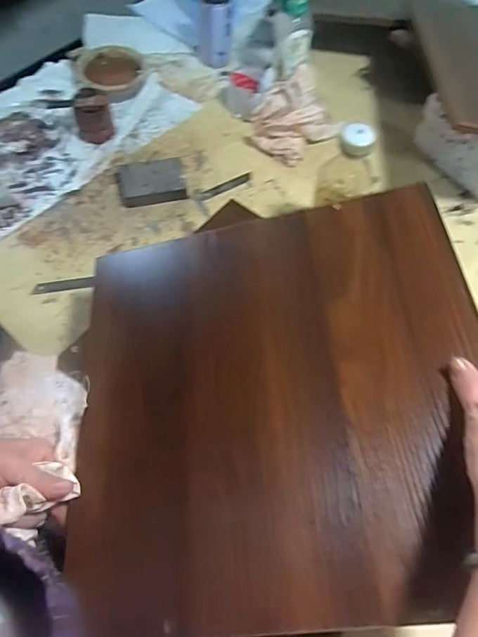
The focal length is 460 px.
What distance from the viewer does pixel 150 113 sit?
866 millimetres

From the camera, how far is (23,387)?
46.8 cm

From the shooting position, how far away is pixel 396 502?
13.37 inches

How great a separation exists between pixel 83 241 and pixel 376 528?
566 mm

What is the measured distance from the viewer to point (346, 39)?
0.865m

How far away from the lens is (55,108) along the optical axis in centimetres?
82.2

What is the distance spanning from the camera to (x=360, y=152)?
1.719 feet

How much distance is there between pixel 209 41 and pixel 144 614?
91.6 cm

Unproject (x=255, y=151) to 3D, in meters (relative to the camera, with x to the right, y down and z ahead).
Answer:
(0.029, -0.289, 0.792)

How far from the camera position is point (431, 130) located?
74.6 centimetres

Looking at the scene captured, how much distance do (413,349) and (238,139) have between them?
55.5 cm

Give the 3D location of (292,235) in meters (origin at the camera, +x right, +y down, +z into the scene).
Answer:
(0.058, -0.089, 0.492)

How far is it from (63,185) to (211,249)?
40.1 centimetres

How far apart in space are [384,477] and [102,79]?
2.884 feet

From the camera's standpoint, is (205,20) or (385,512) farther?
(205,20)

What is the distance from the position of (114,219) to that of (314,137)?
1.194 feet

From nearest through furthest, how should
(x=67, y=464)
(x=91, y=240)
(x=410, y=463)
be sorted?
(x=410, y=463) < (x=67, y=464) < (x=91, y=240)

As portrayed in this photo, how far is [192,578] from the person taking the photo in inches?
13.54

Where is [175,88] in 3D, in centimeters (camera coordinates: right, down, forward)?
(-12.7, -45.6, 91.0)

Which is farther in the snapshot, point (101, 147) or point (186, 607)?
point (101, 147)

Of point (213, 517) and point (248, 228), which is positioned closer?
point (213, 517)

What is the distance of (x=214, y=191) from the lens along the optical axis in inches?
29.60

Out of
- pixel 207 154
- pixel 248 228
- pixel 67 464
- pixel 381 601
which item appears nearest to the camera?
pixel 381 601
